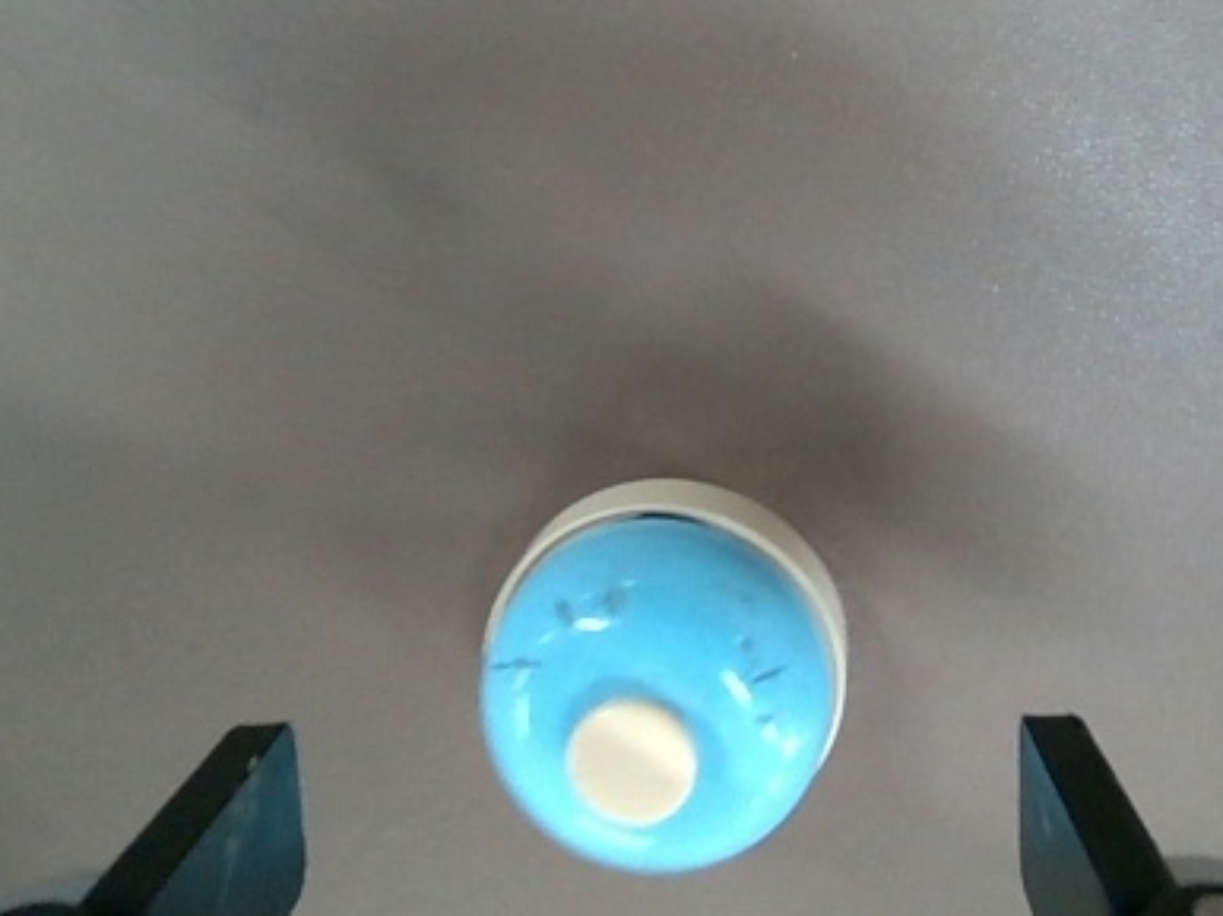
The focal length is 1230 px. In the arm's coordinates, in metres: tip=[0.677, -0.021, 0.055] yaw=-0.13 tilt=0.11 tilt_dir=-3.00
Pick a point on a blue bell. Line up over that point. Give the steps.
Blue bell: pixel (663, 686)
Spot straight below the gripper: (682, 668)
Error right in the picture: about -0.003 m
Error up in the picture: about -0.002 m
Picture right, in the arm's axes = (cos(yaw), sin(yaw)) = (cos(-0.13), sin(-0.13)) = (0.992, -0.130)
Picture up, in the arm's axes = (-sin(yaw), cos(yaw)) = (0.130, 0.992)
Move = error right * picture right + error up * picture up = -0.003 * (0.992, -0.130) + (-0.002) * (0.130, 0.992) = (-0.003, -0.002) m
Goal = tip + move = (0.677, -0.021) + (-0.003, -0.002) = (0.674, -0.023) m
Length of the move = sqrt((-0.003)^2 + (-0.002)^2) = 0.004 m
Lined up already (within 0.02 m)? 0.004 < 0.02, so yes
